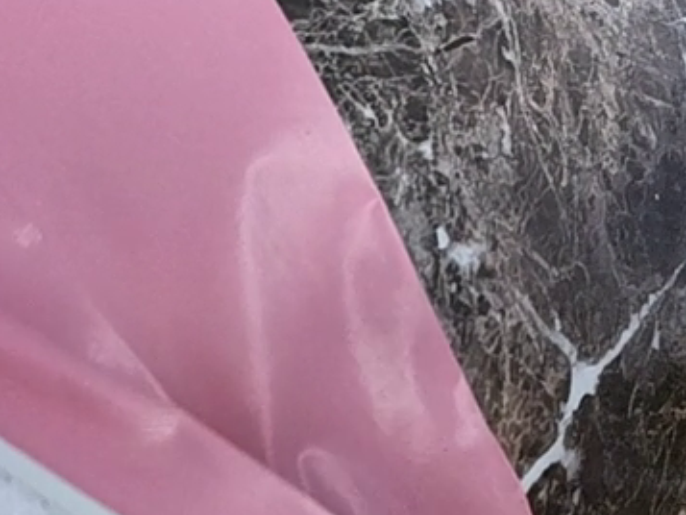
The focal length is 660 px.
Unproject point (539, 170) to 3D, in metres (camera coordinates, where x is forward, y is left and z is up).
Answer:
(0.212, -0.065, 0.029)

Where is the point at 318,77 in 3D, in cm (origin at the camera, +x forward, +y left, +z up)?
(16.2, 0.5, 4.5)

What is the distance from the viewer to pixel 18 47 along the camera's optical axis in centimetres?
11.8

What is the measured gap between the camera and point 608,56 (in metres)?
0.26

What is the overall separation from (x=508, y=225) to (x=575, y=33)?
0.339ft

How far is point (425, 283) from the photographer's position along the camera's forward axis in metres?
0.17

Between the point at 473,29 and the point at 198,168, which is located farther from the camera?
the point at 473,29

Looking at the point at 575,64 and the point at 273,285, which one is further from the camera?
the point at 575,64

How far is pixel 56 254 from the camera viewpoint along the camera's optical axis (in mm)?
117

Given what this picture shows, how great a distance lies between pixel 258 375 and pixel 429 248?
62mm

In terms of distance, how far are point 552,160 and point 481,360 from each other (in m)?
0.08

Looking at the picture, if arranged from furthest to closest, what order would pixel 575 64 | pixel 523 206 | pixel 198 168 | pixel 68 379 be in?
1. pixel 575 64
2. pixel 523 206
3. pixel 198 168
4. pixel 68 379

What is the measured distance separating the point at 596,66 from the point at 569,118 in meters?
0.04

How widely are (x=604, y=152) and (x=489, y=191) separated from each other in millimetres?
76

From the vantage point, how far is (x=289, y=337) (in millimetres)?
144

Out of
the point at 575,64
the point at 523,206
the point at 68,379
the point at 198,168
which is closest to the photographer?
the point at 68,379

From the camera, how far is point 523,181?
0.674 feet

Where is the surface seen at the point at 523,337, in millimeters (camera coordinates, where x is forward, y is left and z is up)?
(194, -55, -23)

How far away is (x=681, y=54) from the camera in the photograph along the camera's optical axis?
0.31 metres

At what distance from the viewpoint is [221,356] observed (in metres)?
0.13

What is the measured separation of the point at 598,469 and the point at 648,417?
0.132 feet

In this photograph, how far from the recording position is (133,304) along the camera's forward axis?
0.12 meters

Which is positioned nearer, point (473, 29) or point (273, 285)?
point (273, 285)
